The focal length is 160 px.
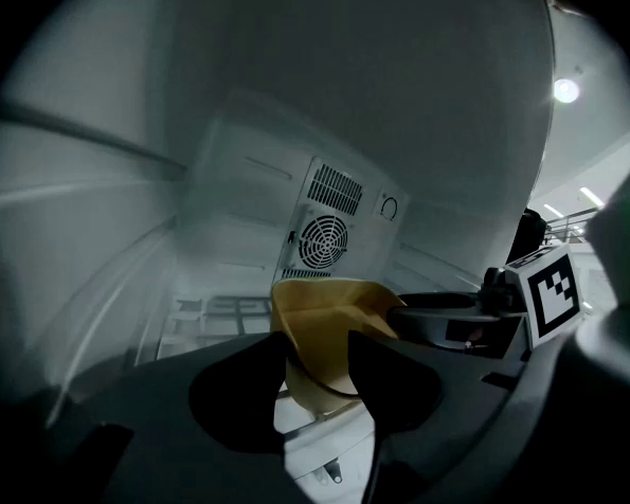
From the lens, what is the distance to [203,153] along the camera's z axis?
121 millimetres

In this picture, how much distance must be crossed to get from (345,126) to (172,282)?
262 millimetres

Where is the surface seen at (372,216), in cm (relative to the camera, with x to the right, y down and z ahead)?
(9.9, -6.2, 26.5)

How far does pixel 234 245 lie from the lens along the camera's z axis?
17.5cm

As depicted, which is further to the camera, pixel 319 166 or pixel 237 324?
pixel 237 324

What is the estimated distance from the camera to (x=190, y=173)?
0.396ft

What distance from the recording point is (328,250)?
230 millimetres

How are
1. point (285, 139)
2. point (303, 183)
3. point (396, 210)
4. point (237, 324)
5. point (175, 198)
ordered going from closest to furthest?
point (175, 198) < point (285, 139) < point (303, 183) < point (237, 324) < point (396, 210)

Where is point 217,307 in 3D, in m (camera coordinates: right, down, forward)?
(-0.131, 0.075, 0.190)

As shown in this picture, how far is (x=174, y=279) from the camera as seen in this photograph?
0.145 m

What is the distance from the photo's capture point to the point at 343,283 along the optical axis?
0.493ft

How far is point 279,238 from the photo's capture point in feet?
0.659

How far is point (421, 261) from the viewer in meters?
0.262

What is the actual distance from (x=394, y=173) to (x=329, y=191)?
11.3 centimetres

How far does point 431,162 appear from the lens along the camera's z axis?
0.149 m

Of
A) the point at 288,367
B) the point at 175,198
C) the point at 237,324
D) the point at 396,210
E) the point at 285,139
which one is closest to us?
the point at 288,367

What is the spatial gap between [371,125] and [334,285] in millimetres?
167

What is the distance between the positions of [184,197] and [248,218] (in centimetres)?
7.0

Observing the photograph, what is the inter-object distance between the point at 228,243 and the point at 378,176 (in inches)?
9.46

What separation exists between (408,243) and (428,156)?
7.18 inches

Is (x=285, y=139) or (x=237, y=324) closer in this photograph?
(x=285, y=139)

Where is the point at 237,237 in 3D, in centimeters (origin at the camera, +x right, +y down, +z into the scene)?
(-8.9, -1.7, 17.4)
